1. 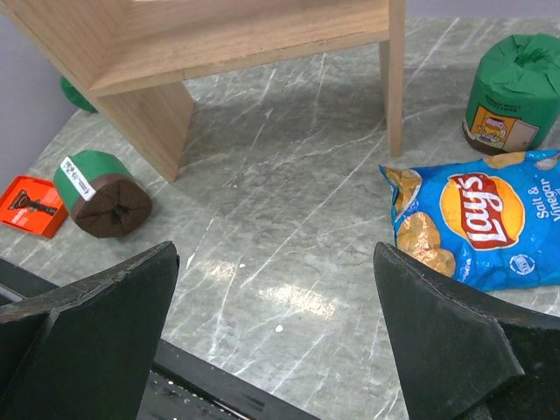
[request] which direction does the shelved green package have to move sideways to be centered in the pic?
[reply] right
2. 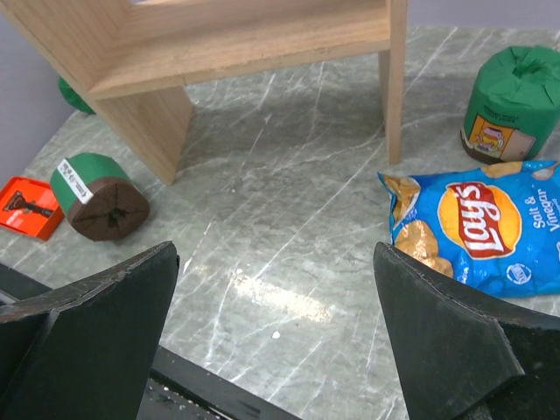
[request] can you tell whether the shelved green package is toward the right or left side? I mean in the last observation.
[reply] right
